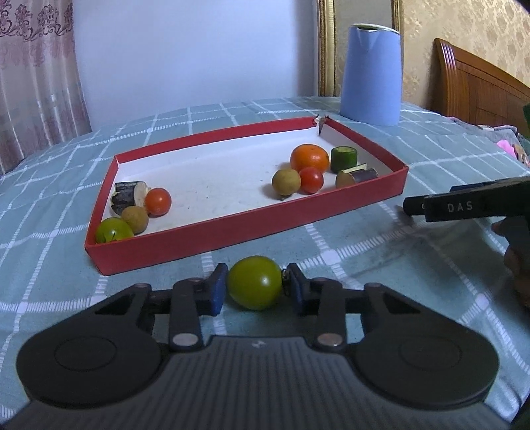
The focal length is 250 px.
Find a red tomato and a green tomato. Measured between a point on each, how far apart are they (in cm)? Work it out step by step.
Red tomato: at (311, 178), depth ≈ 24.2 cm
Green tomato: at (254, 278), depth ≈ 12.8 cm
Gap in the image plane ≈ 8.7 cm
Depth gap = 24.2 − 12.8 = 11.4 cm
Total distance = √(gap in the image plane² + depth gap²) = √(8.7² + 11.4²) = 14.3 cm
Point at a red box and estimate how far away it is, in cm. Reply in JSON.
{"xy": [225, 164], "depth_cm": 31.0}
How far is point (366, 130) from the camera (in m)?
0.432
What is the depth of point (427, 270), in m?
0.151
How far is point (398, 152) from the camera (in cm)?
34.6
